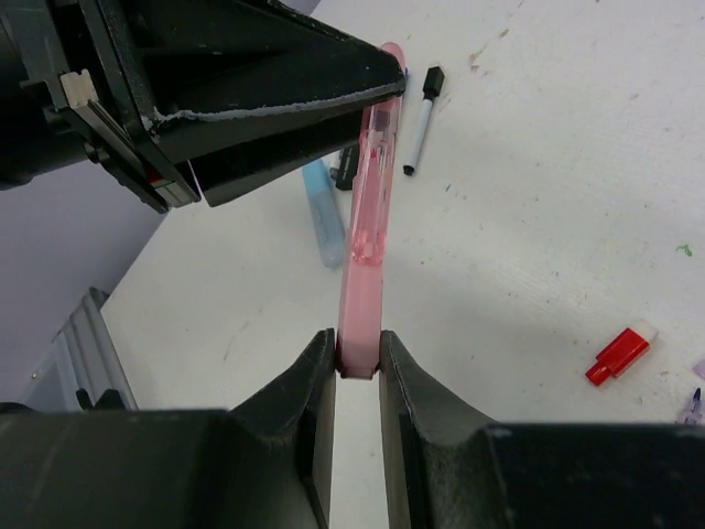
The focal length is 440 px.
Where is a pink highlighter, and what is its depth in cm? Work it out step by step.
Pixel: (366, 243)
Edges: (347, 235), (386, 238)
Span in the image = √((386 - 347)² + (238 - 235)²) = 39 px
Actual span ≈ 1.3 cm
Depth = focal length × actual span / span in the image = 440 × 1.3 / 39 = 14.7 cm
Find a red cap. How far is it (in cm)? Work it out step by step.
Pixel: (628, 347)
Edges: (591, 381), (650, 325)
Span in the image = √((650 - 591)² + (381 - 325)²) = 81 px
Actual span ≈ 4.4 cm
Depth = focal length × actual span / span in the image = 440 × 4.4 / 81 = 23.9 cm
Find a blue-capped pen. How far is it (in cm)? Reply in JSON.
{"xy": [316, 181], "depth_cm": 40.2}
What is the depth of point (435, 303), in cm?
30.5
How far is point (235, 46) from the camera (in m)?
0.129
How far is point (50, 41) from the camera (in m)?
0.106
